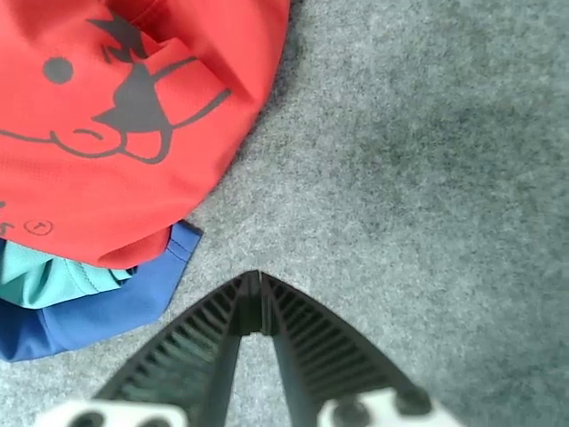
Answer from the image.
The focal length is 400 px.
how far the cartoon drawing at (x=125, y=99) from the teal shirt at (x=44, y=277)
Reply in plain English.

The distance of the cartoon drawing at (x=125, y=99) from the teal shirt at (x=44, y=277) is about 123 millimeters.

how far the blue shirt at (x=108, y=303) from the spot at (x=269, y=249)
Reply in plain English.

The distance of the blue shirt at (x=108, y=303) from the spot at (x=269, y=249) is about 97 millimeters.

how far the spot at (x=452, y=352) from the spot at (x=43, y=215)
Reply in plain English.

The distance of the spot at (x=452, y=352) from the spot at (x=43, y=215) is about 202 millimeters.

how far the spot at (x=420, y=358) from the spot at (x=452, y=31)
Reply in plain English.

The distance of the spot at (x=420, y=358) from the spot at (x=452, y=31) is about 159 millimeters.

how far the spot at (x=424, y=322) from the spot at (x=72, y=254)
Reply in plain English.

The distance of the spot at (x=424, y=322) from the spot at (x=72, y=254) is about 173 millimeters.

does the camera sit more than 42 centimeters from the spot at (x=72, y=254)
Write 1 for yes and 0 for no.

0

